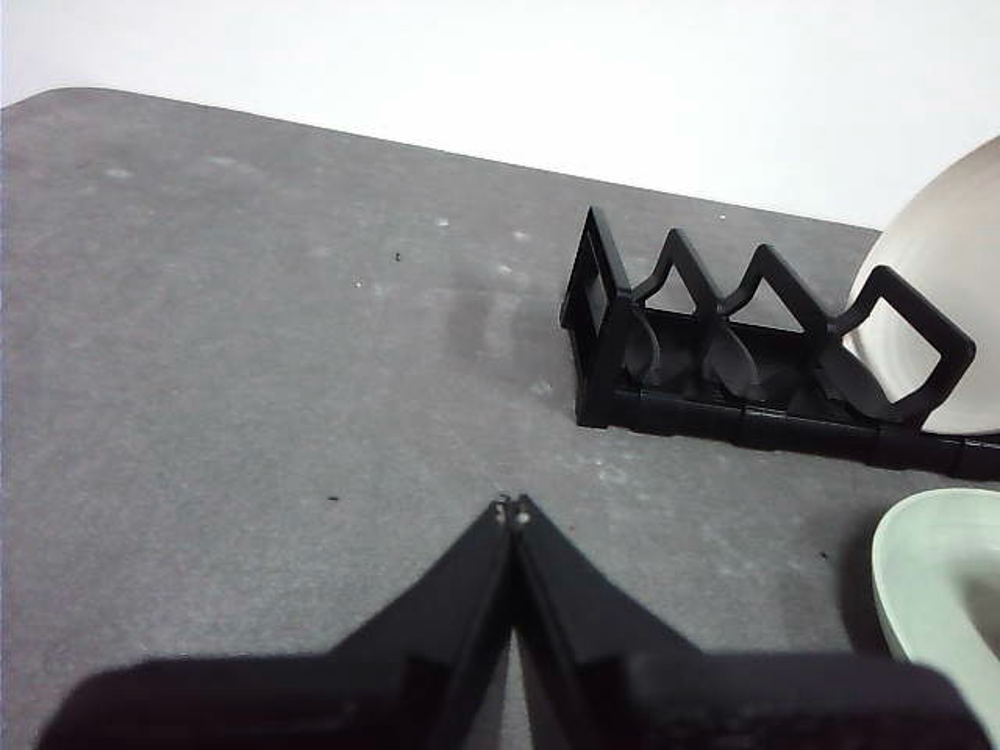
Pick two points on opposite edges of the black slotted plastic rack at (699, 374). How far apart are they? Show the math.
True size ≈ 22.4 cm
Edges: (561, 313), (966, 369)
Size in the image = √((966 − 561)² + (369 − 313)²) = 409 px
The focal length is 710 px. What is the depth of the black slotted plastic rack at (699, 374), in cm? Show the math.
Depth = focal length × true size ÷ size in the image = 710 × 22.4 ÷ 409 = 38.9 cm
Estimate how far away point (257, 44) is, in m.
0.660
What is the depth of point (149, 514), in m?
0.266
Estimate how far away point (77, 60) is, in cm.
65.8
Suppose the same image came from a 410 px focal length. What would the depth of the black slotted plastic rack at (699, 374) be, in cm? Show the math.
Depth = focal length × true size ÷ size in the image = 410 × 22.4 ÷ 409 = 22.5 cm
